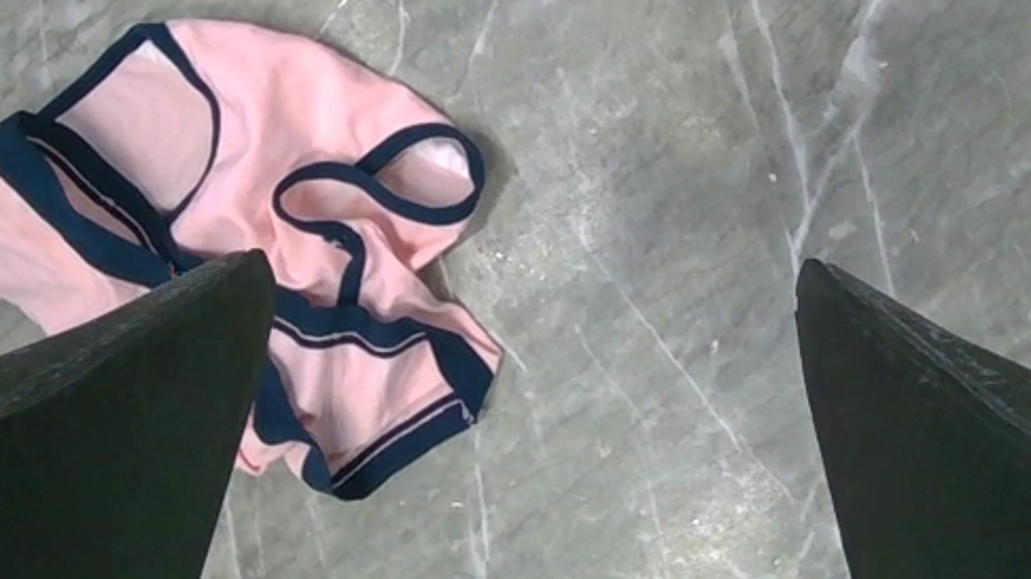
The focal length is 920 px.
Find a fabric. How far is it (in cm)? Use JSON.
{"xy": [223, 143], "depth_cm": 34.0}
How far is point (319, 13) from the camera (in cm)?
34.5
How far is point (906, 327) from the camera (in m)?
0.11
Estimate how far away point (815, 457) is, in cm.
31.6
